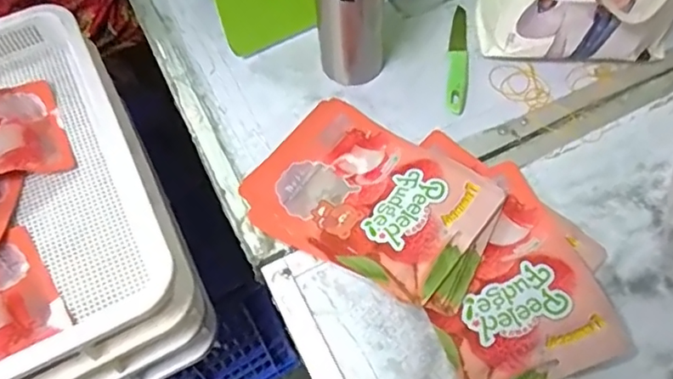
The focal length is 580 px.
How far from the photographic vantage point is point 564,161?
0.628 meters

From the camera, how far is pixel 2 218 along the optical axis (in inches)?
25.59

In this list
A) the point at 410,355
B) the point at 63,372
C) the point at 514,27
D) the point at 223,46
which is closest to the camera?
the point at 410,355

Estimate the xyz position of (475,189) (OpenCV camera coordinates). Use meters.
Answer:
(0.143, 0.000, 0.593)

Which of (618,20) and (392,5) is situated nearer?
(618,20)

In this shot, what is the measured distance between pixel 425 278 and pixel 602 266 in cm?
17.6

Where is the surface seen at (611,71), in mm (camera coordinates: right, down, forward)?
(328, -140, 688)

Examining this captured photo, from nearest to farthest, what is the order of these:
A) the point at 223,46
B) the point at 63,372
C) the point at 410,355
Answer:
1. the point at 410,355
2. the point at 63,372
3. the point at 223,46

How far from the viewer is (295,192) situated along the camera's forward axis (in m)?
0.618

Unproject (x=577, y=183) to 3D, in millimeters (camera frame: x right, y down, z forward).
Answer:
(256, -6, 613)

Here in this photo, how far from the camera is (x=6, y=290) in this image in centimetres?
59.8

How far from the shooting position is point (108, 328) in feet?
1.832

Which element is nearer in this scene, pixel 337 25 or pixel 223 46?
pixel 337 25

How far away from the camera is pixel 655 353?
20.17 inches

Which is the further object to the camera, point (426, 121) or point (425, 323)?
point (426, 121)

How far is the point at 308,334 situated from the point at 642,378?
298mm

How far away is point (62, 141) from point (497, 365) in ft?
1.855

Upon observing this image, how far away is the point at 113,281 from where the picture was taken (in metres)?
0.610

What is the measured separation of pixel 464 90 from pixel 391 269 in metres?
0.258

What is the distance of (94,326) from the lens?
1.843 ft

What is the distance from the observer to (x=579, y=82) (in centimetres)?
68.2

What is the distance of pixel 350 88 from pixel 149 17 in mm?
303

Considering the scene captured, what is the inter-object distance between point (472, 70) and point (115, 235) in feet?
1.505
